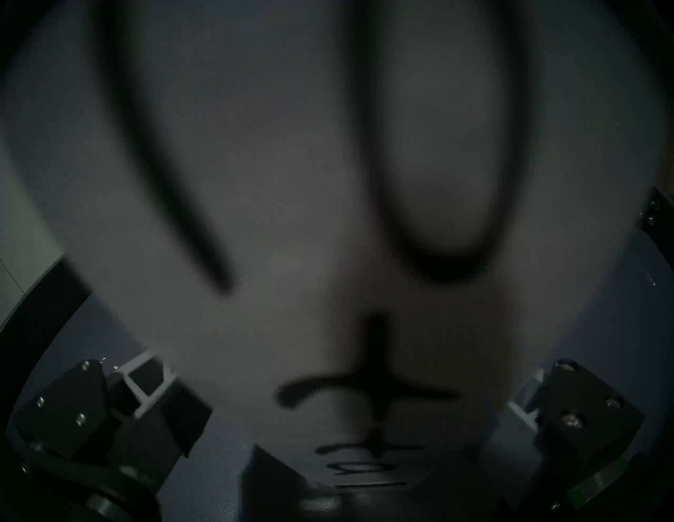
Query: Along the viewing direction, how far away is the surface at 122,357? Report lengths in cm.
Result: 19.2
